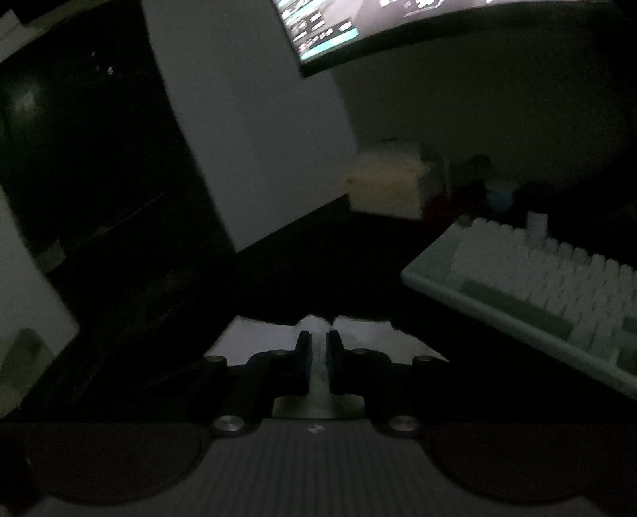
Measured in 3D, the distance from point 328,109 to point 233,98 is 0.48 metres.
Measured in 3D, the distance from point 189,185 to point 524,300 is 1.18 metres.
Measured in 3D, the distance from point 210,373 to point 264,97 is 0.91 metres.
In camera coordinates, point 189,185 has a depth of 1.09 metres.
